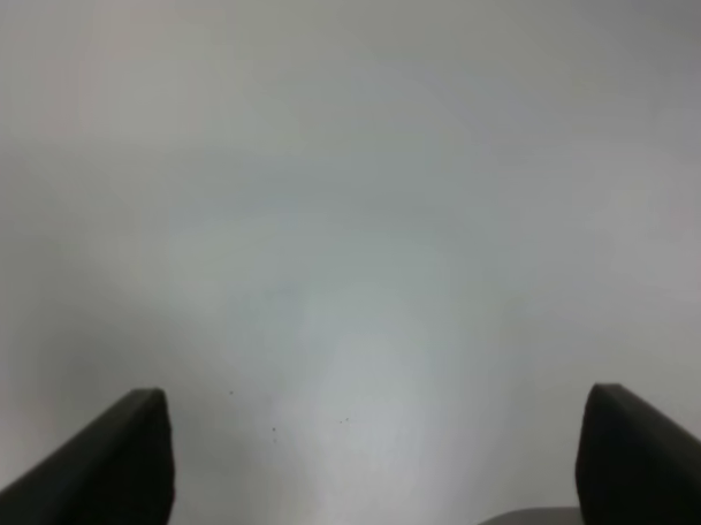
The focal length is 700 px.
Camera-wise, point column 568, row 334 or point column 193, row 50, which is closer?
I'd say point column 193, row 50.
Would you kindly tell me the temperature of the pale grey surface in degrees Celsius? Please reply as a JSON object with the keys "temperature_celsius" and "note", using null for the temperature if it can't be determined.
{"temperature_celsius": null, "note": "The surface's temperature can't be told from a photo."}
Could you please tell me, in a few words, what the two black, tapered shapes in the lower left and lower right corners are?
Gripper fingers
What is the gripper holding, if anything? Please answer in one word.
Nothing
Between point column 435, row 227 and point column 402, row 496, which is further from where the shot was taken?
Point column 402, row 496 sits farther back.
